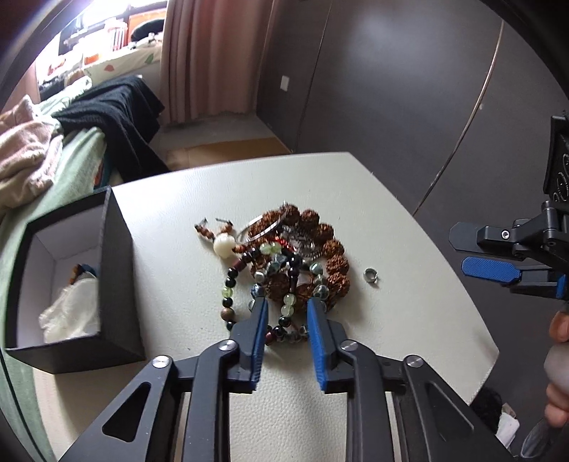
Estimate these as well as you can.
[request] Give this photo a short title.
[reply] Beaded jewelry within a gripper's reach
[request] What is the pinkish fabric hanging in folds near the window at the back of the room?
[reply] A curtain
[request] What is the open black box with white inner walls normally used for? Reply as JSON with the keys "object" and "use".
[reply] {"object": "open black box", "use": "holding and storing small items"}
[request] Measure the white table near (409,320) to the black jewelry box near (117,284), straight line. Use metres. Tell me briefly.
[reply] Roughly 0.224 metres.
